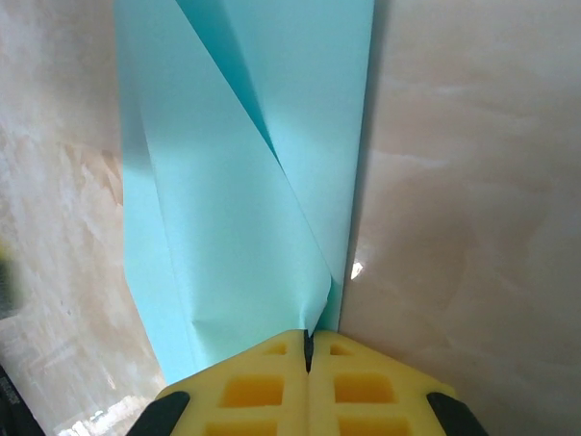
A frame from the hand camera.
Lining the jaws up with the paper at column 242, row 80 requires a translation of 0.02 m left and 0.06 m up.
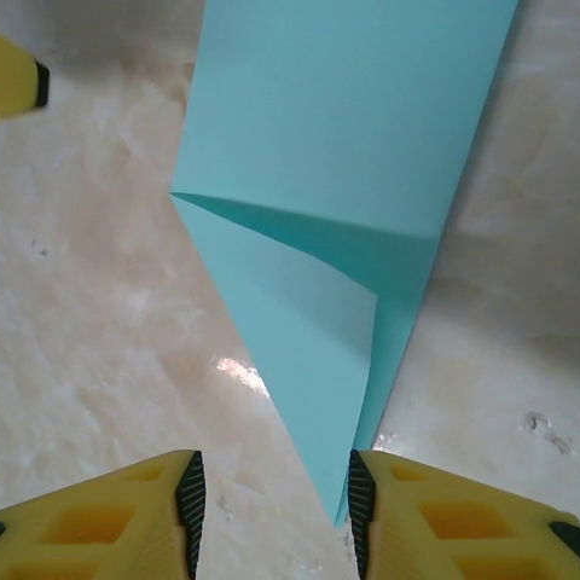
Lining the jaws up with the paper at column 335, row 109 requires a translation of 0.02 m right and 0.06 m up.
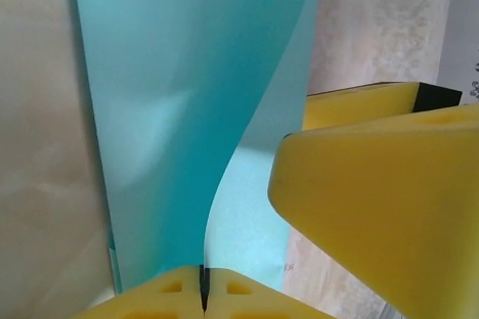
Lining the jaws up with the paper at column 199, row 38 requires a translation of 0.00 m left and 0.05 m up.
